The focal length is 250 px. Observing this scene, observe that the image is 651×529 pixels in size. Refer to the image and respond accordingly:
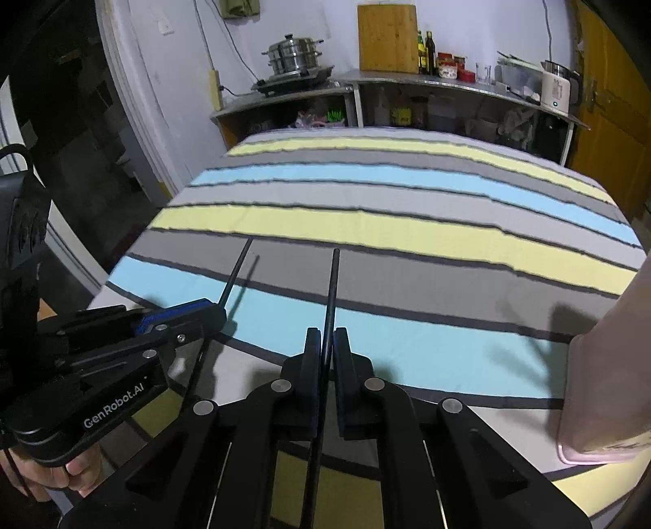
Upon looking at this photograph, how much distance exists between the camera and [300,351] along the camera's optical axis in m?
0.158

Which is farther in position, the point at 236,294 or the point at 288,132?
the point at 288,132

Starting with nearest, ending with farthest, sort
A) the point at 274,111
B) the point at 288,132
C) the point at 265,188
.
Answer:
the point at 265,188, the point at 288,132, the point at 274,111

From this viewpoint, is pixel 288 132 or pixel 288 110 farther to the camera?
pixel 288 110

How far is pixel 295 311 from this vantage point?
178 mm

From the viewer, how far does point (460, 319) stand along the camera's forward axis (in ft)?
0.488

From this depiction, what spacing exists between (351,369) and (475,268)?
5.63 inches

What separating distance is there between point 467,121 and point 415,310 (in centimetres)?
137.6

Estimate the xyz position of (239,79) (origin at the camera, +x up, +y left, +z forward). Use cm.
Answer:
(114.7, 49.8, 109.5)

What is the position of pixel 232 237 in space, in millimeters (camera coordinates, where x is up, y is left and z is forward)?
(37, 94, 246)

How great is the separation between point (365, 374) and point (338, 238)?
0.147 m

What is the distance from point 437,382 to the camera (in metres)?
0.127

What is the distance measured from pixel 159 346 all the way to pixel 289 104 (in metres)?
1.326

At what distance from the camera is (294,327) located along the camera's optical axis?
170mm

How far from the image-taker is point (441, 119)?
103.8cm

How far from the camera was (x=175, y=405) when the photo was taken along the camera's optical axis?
0.461 feet

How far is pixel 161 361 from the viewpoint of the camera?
0.283 feet
